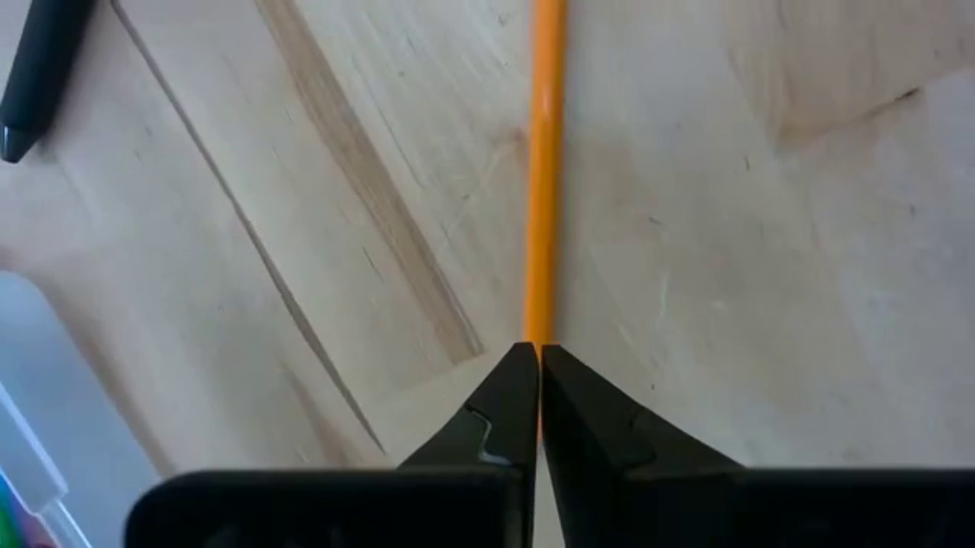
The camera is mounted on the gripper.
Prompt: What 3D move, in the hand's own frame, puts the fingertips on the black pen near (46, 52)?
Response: The gripper should go 13.1 cm to the left, 6.8 cm up and 4.8 cm forward.

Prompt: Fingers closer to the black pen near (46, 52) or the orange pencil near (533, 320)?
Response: The orange pencil is closer.

